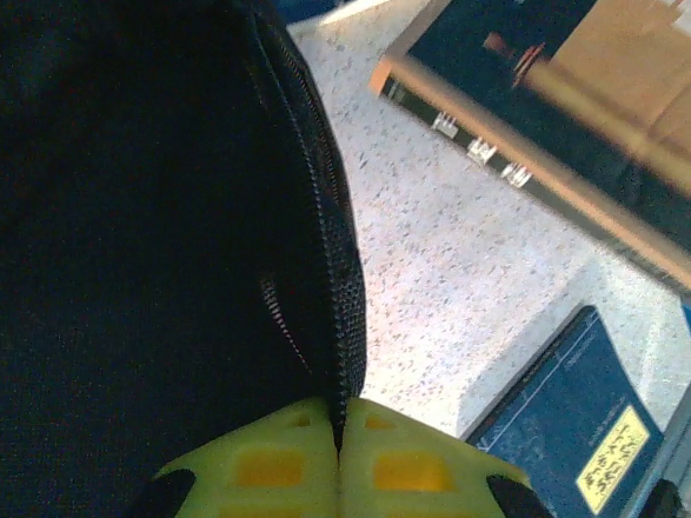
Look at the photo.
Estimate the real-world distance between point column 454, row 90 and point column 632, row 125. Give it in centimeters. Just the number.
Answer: 5.7
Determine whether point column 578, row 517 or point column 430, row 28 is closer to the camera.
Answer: point column 430, row 28
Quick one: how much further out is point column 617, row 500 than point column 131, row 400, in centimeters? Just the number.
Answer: 18.7
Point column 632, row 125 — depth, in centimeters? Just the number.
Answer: 14.5
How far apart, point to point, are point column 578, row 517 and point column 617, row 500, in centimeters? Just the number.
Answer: 4.8
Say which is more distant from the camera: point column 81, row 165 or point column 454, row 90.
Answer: point column 81, row 165
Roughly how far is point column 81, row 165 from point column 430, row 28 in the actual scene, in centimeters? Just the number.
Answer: 13.8
